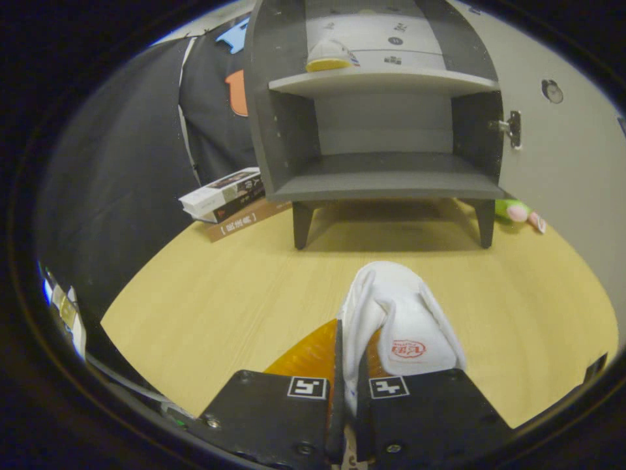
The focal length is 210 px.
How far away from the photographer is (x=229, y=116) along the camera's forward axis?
0.679m

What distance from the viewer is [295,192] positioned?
0.256 metres

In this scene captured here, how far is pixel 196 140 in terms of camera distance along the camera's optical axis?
0.753 metres

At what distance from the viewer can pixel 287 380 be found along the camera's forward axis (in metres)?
0.065

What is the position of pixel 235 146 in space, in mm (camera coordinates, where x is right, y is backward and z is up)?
(-333, -754, 412)

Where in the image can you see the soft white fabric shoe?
[401, 319]

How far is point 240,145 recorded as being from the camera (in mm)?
749

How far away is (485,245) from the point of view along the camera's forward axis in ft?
0.765

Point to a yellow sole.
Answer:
(330, 62)

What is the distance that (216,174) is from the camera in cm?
83.7

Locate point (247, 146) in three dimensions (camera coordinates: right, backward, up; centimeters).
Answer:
(-27.7, -74.8, 40.3)

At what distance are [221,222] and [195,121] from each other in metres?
0.726

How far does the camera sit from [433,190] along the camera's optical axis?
204 millimetres

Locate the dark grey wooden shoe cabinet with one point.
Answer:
(377, 124)
